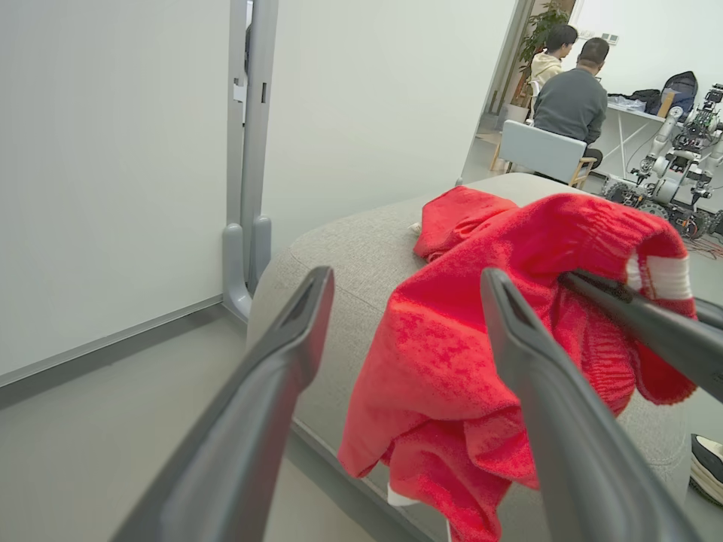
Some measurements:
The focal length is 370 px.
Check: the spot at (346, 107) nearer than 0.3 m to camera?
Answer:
no
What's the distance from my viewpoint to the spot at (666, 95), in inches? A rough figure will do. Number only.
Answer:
117
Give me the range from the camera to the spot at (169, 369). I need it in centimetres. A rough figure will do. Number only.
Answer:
71
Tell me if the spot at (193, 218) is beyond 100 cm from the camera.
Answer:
no
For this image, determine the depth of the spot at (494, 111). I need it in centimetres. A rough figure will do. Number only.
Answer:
431
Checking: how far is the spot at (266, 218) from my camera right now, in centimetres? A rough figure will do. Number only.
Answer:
79
